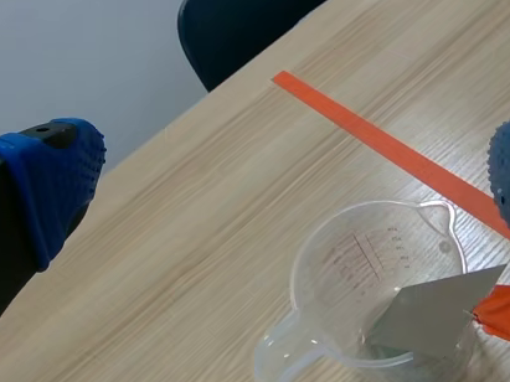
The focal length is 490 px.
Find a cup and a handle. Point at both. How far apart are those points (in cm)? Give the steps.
Cup: at (382, 246), depth: about 30.4 cm
Handle: at (288, 347), depth: about 25.8 cm
Offset across the image: about 7.5 cm
Depth offset = 30.4 - 25.8 = 4.6 cm
Straight-line distance = sqrt(offset across the image^2 + depth offset^2) = sqrt(7.5^2 + 4.6^2) = 8.8 cm
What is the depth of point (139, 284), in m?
0.448
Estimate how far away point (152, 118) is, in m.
1.898
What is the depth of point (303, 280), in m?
0.278
